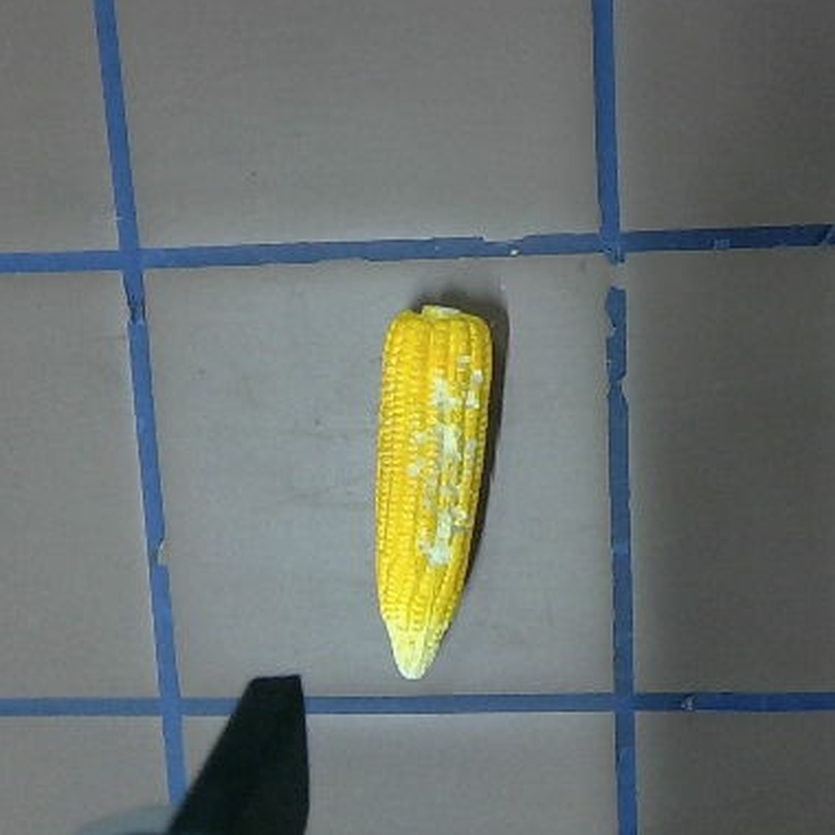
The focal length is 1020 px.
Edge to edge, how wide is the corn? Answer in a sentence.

I'd put it at 4.7 centimeters.

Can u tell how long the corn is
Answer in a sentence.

That's around 18.4 centimeters.

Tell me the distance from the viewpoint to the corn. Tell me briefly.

Close to 45.9 centimeters.

